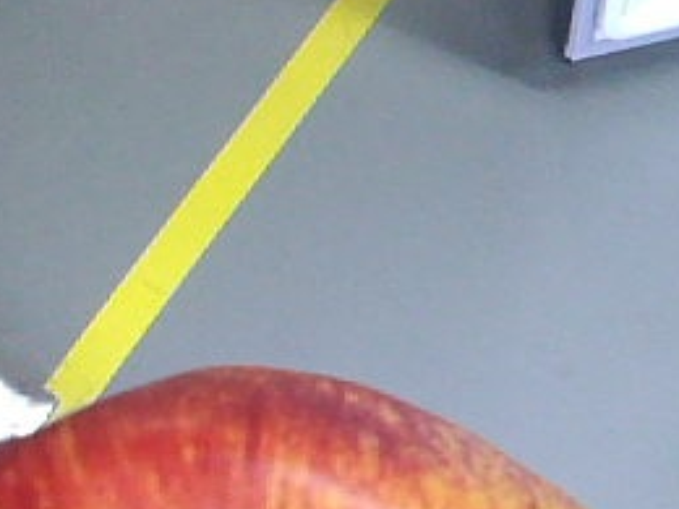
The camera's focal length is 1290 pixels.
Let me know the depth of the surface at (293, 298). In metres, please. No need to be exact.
1.3m
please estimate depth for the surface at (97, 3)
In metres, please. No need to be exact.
1.5m
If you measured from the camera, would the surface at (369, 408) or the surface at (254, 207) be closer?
The surface at (369, 408)
